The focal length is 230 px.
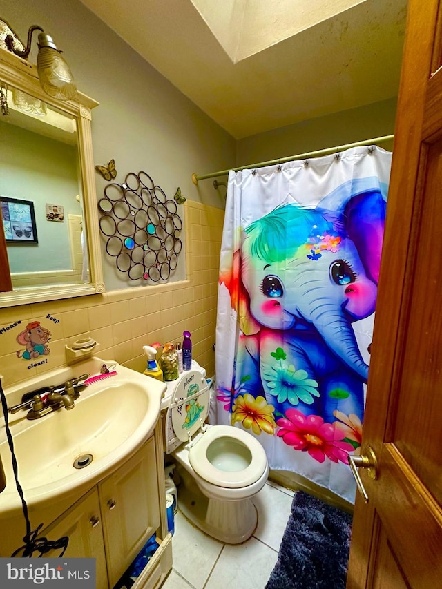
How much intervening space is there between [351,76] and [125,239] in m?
1.56

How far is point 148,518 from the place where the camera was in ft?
3.00

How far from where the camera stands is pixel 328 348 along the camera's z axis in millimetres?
1258

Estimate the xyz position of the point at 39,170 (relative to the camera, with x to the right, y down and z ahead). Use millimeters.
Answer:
(-700, -478, 885)

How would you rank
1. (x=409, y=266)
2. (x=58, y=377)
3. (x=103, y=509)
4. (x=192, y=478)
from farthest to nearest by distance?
(x=192, y=478)
(x=58, y=377)
(x=103, y=509)
(x=409, y=266)

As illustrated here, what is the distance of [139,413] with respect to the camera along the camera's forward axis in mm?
855

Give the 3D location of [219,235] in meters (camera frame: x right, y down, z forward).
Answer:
(-0.01, -0.48, 1.87)

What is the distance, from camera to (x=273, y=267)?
4.46 feet

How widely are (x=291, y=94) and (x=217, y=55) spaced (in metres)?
0.55

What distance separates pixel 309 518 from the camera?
1262mm

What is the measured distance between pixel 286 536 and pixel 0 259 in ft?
5.56

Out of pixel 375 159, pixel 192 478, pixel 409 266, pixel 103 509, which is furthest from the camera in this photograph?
pixel 192 478

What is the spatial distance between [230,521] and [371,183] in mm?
1815

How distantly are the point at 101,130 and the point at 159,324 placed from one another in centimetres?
99

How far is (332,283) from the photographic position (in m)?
1.21

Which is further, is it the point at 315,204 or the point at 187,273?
the point at 187,273

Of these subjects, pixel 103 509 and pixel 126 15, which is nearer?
pixel 103 509

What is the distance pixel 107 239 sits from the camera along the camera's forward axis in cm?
109

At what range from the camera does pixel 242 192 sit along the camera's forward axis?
1.43 m

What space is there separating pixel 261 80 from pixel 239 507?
233 centimetres

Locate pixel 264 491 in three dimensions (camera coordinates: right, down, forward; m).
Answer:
(0.27, 1.23, 1.43)

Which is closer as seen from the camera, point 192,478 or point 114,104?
point 114,104

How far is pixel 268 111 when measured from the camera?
1599 millimetres
